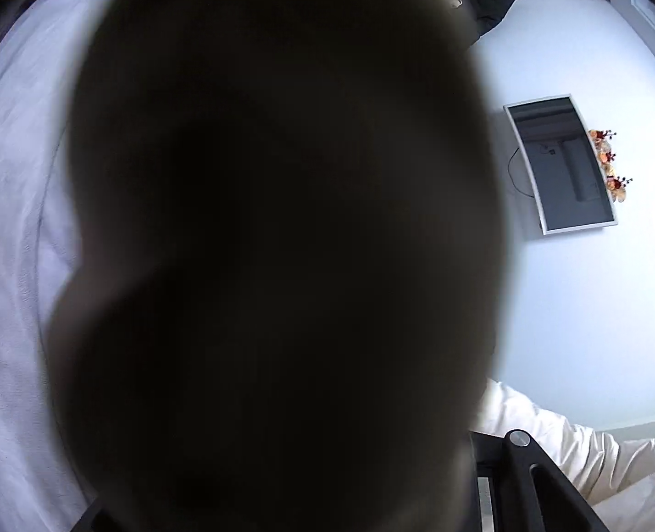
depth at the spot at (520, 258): 126.4 centimetres
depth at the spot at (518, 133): 116.7 centimetres
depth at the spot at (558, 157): 104.0 centimetres
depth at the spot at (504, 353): 134.9 centimetres
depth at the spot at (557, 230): 108.7 centimetres
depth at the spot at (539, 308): 119.8 centimetres
